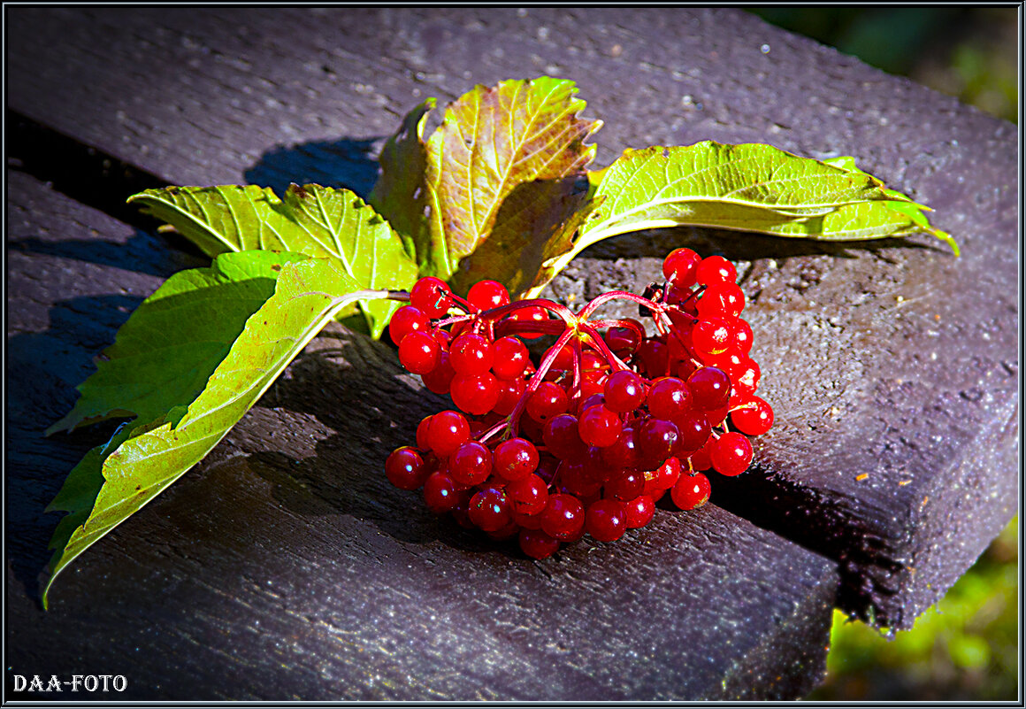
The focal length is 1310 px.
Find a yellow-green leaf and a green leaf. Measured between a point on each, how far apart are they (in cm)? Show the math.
Yellow-green leaf: at (197, 419), depth ≈ 25.3 cm
Green leaf: at (738, 196), depth ≈ 30.5 cm
Offset in the image plane ≈ 12.4 cm
Depth offset = 30.5 − 25.3 = 5.2 cm
Total distance = √(offset in the image plane² + depth offset²) = √(12.4² + 5.2²) = 13.4 cm
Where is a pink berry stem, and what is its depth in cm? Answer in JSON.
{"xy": [537, 378], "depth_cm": 26.2}
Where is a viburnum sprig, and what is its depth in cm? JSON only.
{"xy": [578, 405], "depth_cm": 26.3}
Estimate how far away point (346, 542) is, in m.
0.275
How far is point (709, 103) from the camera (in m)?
0.406
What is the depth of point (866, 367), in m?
0.322
